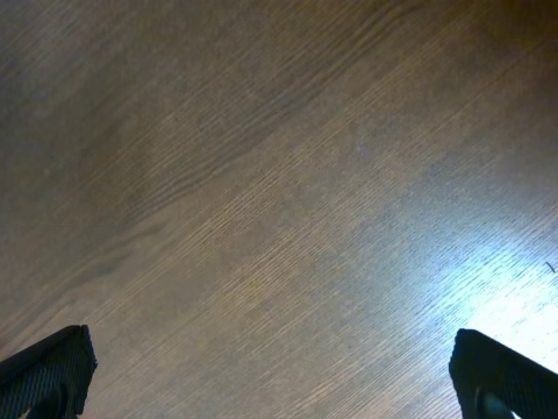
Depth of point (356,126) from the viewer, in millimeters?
299 mm

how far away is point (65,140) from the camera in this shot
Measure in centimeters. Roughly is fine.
31 cm

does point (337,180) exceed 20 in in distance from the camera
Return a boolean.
False

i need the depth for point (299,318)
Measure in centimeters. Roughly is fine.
30 cm

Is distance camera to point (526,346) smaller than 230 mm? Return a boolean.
False

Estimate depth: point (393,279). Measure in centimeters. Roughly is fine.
30 cm

